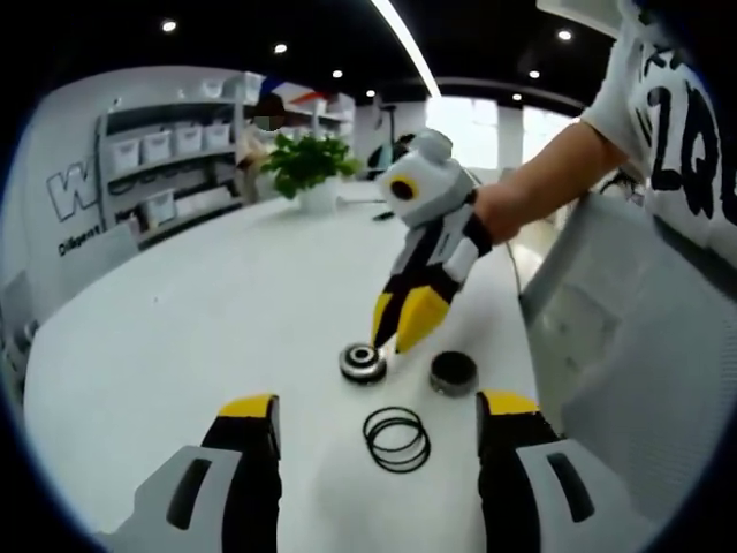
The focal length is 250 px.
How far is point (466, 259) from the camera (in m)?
0.18
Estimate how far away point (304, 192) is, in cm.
78.9
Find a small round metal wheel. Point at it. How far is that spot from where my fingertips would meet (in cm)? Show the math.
Where the fingertips would meet: at (381, 398), depth ≈ 11.6 cm
Small round metal wheel: at (362, 363), depth ≈ 20.1 cm
Forward = object depth - fingertip depth = 20.1 - 11.6 = 8.5 cm
Right of the fingertips ≈ -1.4 cm
Down from the fingertips ≈ 0.9 cm
Straight-line distance = sqrt(forward^2 + right^2 + down^2) = sqrt(8.5^2 + (-1.4)^2 + 0.9^2) = 8.7 cm
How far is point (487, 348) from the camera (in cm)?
23.5
